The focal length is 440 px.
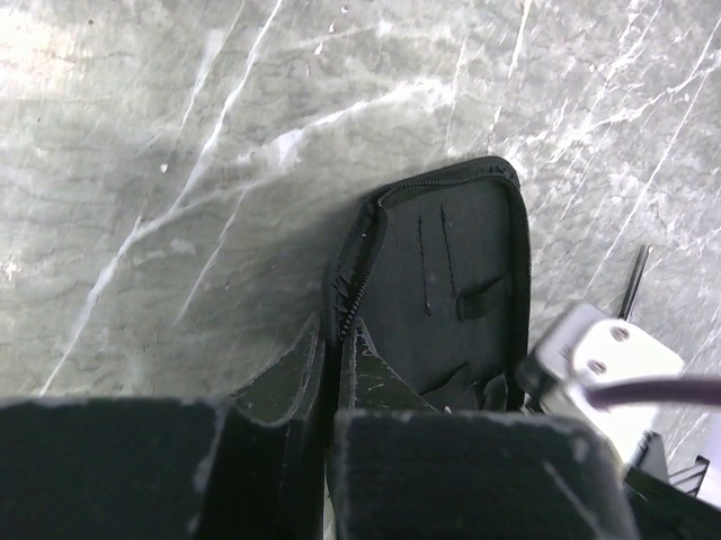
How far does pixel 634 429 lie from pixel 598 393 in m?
0.017

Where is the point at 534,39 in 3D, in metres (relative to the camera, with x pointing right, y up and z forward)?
(0.094, 0.125, 0.233)

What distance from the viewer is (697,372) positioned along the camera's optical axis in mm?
526

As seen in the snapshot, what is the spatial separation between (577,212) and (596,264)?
56 mm

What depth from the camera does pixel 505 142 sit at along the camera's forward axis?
242 mm

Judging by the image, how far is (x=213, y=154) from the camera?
16.2 cm

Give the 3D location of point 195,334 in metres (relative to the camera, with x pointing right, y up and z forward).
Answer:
(-0.066, -0.025, 0.177)

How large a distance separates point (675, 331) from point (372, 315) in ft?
1.301

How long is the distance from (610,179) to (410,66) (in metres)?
0.192

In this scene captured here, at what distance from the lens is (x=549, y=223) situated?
0.284 m

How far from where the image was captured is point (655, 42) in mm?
294

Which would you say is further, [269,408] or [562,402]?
[562,402]

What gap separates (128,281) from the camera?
158 mm

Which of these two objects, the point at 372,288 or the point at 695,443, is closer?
the point at 372,288

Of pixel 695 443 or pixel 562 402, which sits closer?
pixel 562 402

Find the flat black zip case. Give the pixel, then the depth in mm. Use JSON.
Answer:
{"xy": [451, 281], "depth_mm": 246}

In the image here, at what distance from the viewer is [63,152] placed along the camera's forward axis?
0.137 metres

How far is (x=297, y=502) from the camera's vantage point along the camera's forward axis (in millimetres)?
63
